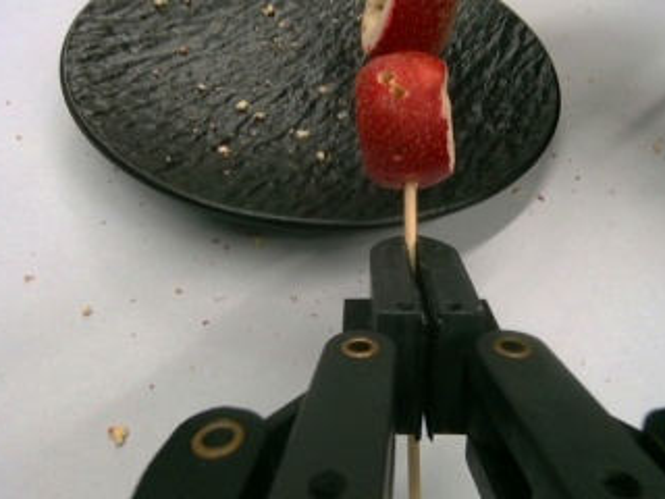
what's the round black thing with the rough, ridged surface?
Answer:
it's a plate with a textured, slate-like surface.
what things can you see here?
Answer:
a black plate, red fruit-like pieces on a wooden skewer, crumbs, a black gripper and a white surface
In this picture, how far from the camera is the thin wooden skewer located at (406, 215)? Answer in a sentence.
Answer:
That's 0.104 m.
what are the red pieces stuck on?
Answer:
they're stuck on a thin wooden skewer.
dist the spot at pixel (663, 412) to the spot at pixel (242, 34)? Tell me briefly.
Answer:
0.224 m or so.
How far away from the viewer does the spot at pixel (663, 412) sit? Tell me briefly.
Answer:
Approximately 0.057 m.
